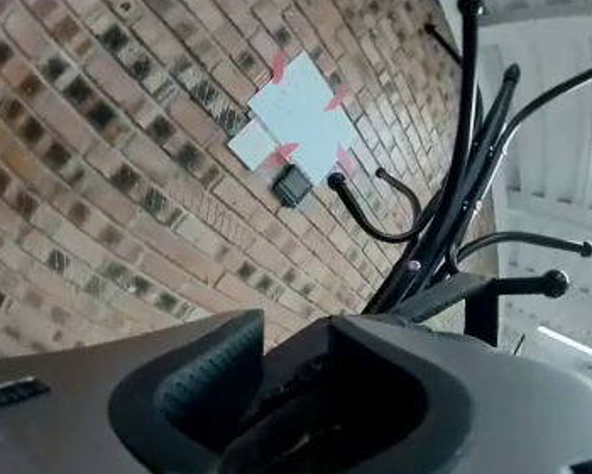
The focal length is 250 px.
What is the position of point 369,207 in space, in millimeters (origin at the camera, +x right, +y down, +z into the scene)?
(244, -94, 822)

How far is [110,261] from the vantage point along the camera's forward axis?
0.492m

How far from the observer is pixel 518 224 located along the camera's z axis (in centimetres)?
195.7

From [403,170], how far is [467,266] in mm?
1100

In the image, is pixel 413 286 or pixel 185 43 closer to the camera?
pixel 413 286

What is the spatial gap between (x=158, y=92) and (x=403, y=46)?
777mm

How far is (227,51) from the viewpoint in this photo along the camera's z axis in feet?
1.461

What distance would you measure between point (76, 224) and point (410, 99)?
1.019 metres

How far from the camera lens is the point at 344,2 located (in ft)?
1.694

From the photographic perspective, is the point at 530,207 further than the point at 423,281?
Yes

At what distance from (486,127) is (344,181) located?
0.217m

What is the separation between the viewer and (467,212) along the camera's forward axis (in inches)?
9.49

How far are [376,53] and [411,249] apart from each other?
2.254 feet

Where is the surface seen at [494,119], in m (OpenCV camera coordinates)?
(0.276, -0.151, 0.270)

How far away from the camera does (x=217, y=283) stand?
64.3cm

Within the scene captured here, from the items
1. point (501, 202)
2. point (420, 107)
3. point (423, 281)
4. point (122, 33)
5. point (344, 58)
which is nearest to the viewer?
point (423, 281)

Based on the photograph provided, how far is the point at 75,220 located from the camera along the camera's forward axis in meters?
0.426

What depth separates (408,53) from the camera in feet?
2.254

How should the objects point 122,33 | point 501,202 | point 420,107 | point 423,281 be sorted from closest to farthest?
point 423,281 → point 122,33 → point 420,107 → point 501,202

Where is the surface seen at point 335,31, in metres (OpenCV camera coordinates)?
(0.106, -0.546, 0.540)

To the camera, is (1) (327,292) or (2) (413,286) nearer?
(2) (413,286)

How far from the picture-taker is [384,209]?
2.841 ft

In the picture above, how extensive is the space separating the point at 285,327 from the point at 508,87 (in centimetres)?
83.3
